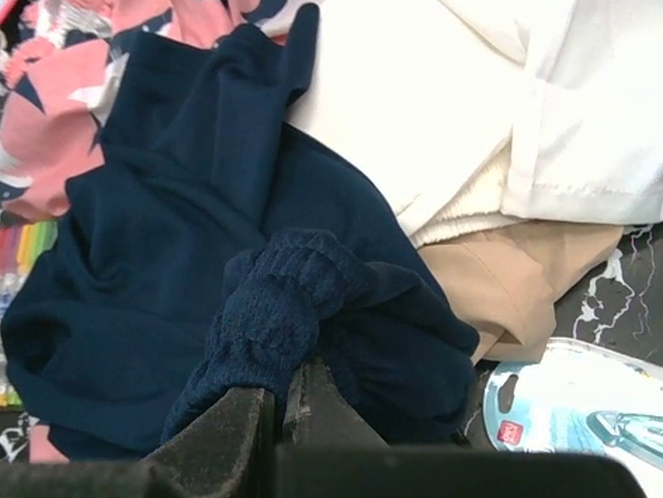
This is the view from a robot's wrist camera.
Quick one: depth of the surface at 299,352 (inches)? -> 5.0
Quick one: depth of the surface at 497,373 (inches)? -> 13.4
Quick one: depth of the surface at 659,225 (inches)? -> 13.9
Quick one: depth of the surface at 454,251 (inches)? -> 13.2
Quick one: depth of the surface at 590,215 (inches)? -> 13.0
Quick one: depth of the surface at 513,139 (inches)? -> 12.8
